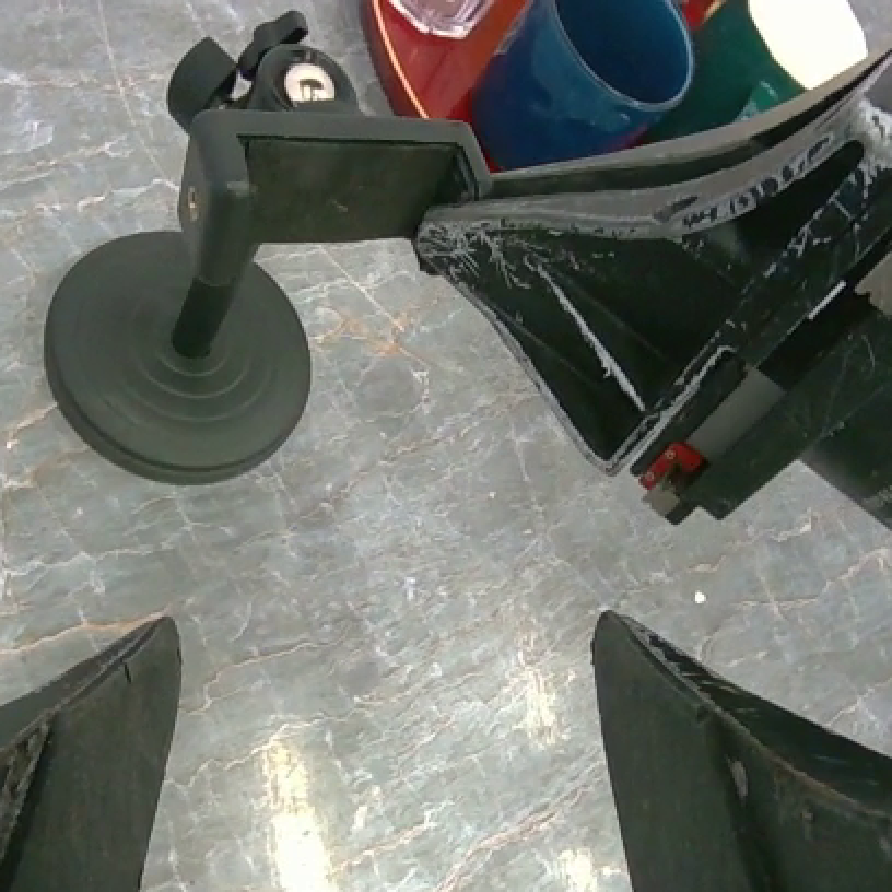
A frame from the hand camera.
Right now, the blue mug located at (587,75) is 34.4 cm from the gripper tips.
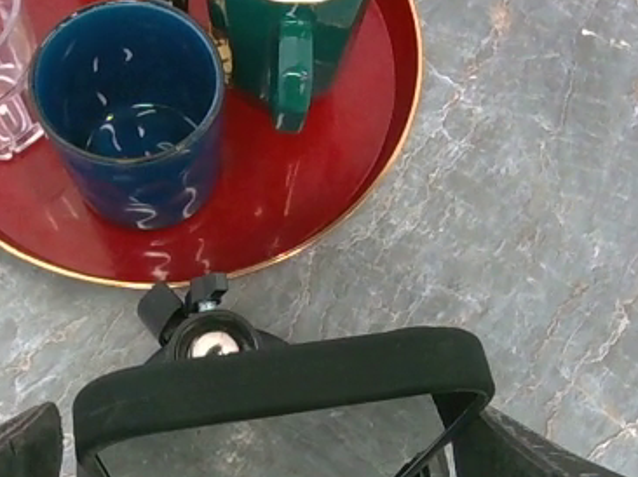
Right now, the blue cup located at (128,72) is 26.8 cm from the gripper tips.
